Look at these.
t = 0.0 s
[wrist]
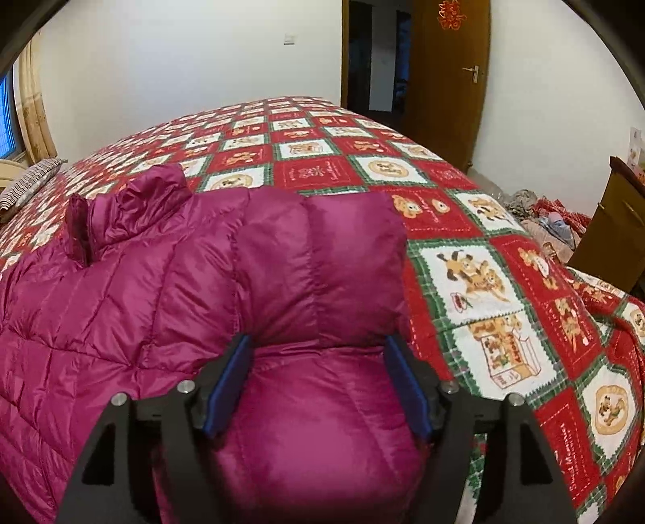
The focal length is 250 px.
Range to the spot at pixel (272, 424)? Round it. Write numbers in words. Eight centimetres
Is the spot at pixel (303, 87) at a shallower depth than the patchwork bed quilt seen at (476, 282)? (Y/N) N
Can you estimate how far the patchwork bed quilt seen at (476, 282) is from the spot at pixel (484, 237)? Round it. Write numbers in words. Six centimetres
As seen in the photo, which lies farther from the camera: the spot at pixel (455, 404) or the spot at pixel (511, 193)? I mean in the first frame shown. The spot at pixel (511, 193)
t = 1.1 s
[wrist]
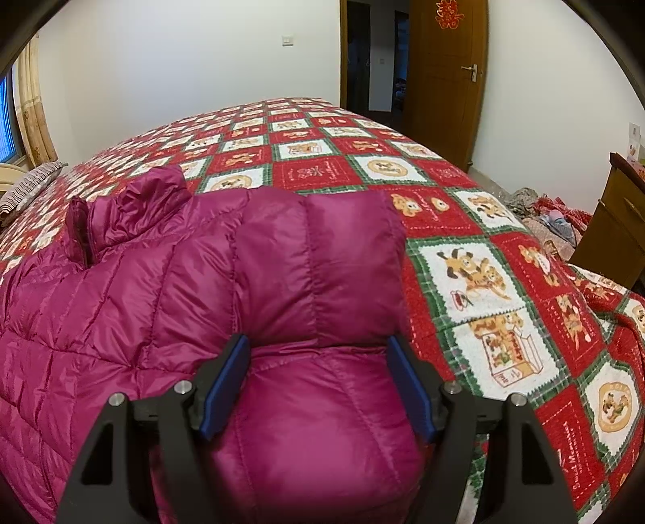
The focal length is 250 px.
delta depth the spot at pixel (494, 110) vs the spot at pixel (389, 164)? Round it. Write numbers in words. Seventy-nine centimetres
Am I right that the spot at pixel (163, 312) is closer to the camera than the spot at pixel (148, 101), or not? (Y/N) Y
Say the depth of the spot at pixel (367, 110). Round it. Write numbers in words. Two hundred eighty-eight centimetres
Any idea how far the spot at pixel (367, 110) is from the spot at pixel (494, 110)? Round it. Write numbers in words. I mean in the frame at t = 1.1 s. Two hundred twenty-four centimetres
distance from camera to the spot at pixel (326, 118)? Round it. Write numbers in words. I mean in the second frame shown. Forty-six centimetres
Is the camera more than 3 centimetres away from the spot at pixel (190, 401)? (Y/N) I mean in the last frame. Y
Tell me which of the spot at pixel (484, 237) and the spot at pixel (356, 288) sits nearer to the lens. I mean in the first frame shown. The spot at pixel (356, 288)
